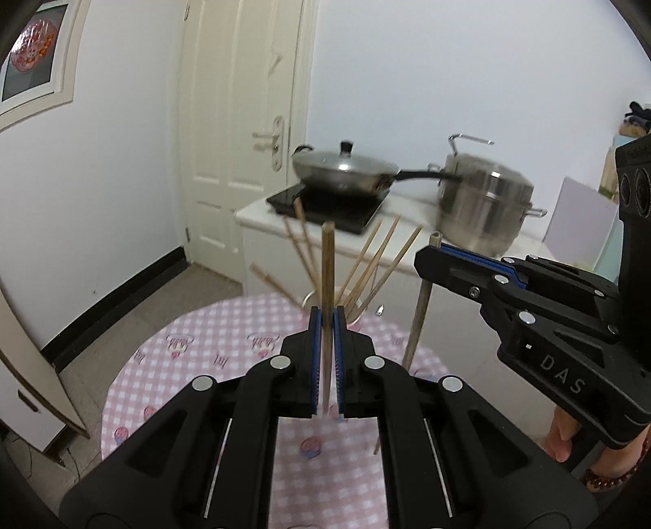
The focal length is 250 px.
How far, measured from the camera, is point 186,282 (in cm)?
150.0

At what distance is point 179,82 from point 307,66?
0.876 metres

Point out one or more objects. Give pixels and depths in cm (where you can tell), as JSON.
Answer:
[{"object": "cup", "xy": [311, 299]}, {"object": "pink checked round tablecloth", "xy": [212, 350], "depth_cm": 35.9}]

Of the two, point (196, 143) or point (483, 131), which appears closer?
point (483, 131)

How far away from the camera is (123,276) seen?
121.5 cm

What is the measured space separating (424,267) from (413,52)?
0.930m

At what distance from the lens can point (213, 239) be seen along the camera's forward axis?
4.894 feet

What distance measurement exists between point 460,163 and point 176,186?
159.3 cm

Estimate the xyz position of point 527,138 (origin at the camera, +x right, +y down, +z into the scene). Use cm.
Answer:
(72.1, -40.8, 63.0)

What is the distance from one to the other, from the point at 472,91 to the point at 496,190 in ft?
1.488

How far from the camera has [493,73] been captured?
22.65 inches

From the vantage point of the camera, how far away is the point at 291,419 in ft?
0.919

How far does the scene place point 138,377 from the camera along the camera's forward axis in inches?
10.89

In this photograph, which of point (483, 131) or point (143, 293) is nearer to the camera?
point (483, 131)

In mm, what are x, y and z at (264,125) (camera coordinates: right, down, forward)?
(-288, -569, 1014)

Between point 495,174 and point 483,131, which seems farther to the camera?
point 483,131

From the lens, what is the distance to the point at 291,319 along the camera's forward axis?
1.456 feet

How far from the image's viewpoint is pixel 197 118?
1.129m
